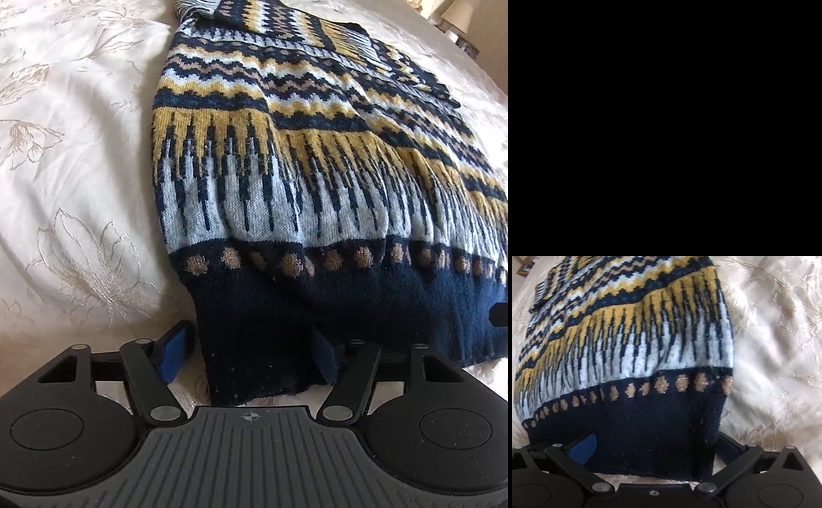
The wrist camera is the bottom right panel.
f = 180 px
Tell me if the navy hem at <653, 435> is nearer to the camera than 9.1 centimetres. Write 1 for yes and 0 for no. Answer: 0
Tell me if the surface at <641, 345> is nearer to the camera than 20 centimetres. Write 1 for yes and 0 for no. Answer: 1
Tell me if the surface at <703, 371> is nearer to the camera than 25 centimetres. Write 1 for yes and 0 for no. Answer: 1
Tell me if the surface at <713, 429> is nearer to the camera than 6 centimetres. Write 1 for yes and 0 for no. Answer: 0
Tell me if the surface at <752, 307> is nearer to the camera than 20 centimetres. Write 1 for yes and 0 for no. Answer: 1
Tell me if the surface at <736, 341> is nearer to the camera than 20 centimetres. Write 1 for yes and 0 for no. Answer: 1
